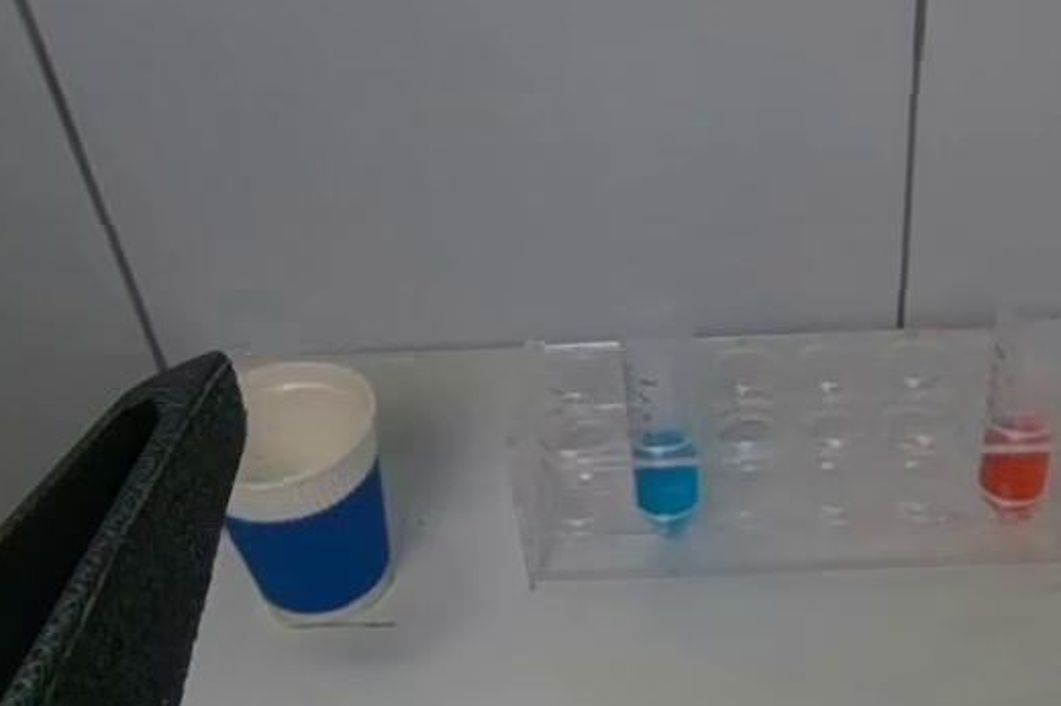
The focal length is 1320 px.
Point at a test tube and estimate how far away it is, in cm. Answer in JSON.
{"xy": [651, 351], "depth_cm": 55.4}
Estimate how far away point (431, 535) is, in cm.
61.1
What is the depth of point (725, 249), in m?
0.686
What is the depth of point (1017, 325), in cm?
52.3
